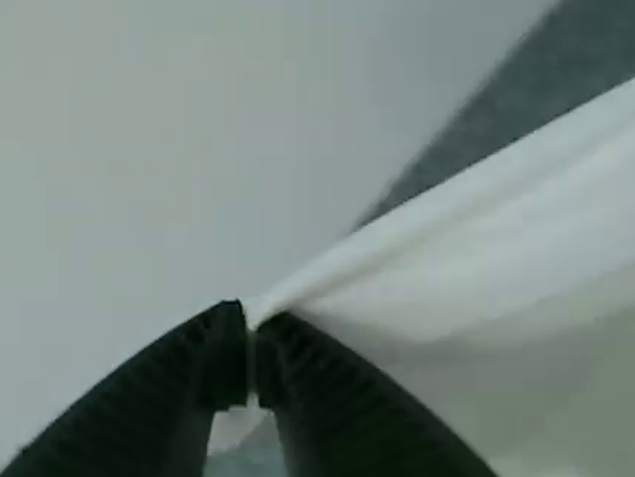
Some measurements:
**Question:** How far does the camera sit from the point at 376,204? Report lengths in meters.
**Answer:** ~0.571 m

**Question:** Less than 0.62 m between the lens and the point at 37,39? (Y/N)
**Answer:** Y

**Question:** Roughly how far is the point at 37,39 from the point at 308,393 in the actual scene? Report lengths in meters.
**Answer:** ~0.360 m

**Question:** Camera-to-point at 86,464 range? Report lengths in meters.
**Answer:** ~0.087 m

**Question:** Depth of the point at 333,401 from the viewer? Report lengths in meters.
**Answer:** ~0.102 m

**Question:** For this image, determine the depth of the point at 308,393. Report lengths in meters.
**Answer:** ~0.104 m

